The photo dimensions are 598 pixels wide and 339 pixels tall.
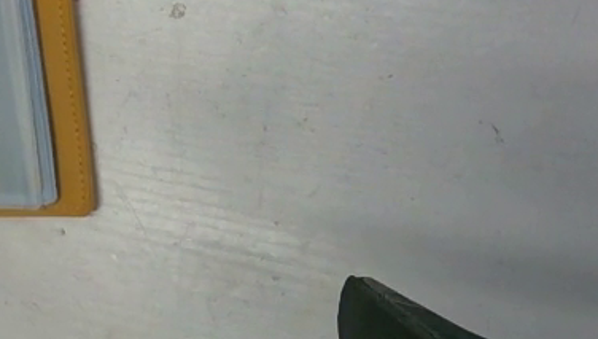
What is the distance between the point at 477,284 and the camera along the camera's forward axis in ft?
0.727

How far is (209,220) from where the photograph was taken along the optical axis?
0.231 meters

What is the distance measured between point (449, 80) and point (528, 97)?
22 millimetres

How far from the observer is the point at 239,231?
23.0cm

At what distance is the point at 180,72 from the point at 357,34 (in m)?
0.056

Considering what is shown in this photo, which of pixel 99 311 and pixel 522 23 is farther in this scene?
pixel 99 311

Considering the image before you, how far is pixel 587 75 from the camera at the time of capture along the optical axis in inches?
8.16

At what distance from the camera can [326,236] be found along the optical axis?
0.743 ft

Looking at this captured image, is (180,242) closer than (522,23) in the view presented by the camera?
No

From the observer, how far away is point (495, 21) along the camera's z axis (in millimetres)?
208

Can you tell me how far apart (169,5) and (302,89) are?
5.1cm

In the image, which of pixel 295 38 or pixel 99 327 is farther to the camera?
pixel 99 327

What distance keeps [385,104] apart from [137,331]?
0.117 meters

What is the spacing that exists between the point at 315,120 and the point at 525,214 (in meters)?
0.066

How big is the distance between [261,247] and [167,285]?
0.122 feet

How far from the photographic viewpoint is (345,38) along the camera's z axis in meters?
0.215

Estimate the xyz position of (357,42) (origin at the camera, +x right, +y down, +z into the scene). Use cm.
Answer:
(1.6, -3.7, 21.4)

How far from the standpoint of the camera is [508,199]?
21.6cm

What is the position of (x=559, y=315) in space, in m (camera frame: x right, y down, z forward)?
(0.075, 0.043, 0.220)

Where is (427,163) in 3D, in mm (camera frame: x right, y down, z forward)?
(37, -2, 218)

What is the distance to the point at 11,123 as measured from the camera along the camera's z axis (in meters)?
0.224
